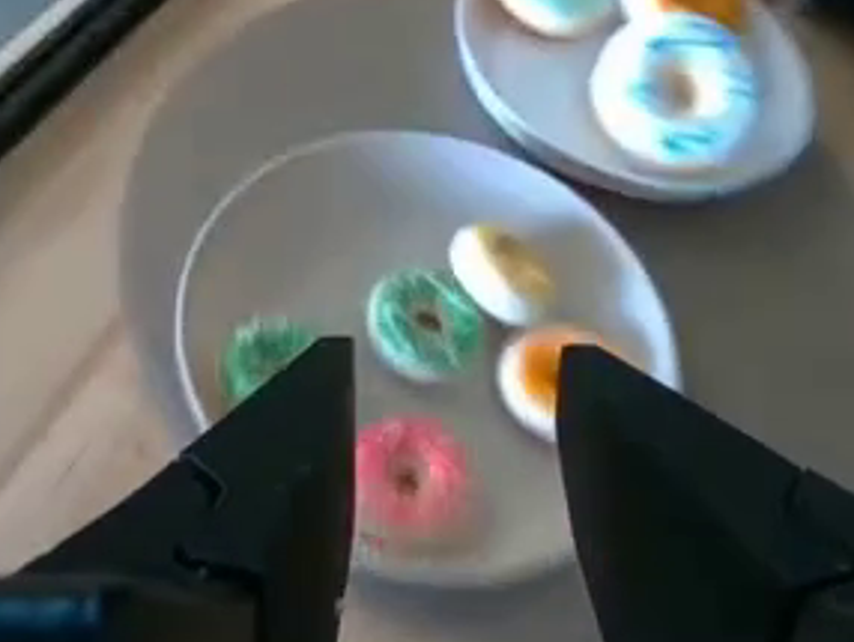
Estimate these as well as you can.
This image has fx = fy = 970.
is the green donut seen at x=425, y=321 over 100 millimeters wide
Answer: nope
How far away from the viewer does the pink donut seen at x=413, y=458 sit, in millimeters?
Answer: approximately 351 millimeters
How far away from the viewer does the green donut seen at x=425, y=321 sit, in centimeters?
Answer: approximately 39.1 centimeters
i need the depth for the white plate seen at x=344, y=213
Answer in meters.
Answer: approximately 0.427 meters
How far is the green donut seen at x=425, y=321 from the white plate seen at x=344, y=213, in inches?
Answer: approximately 2.6 inches
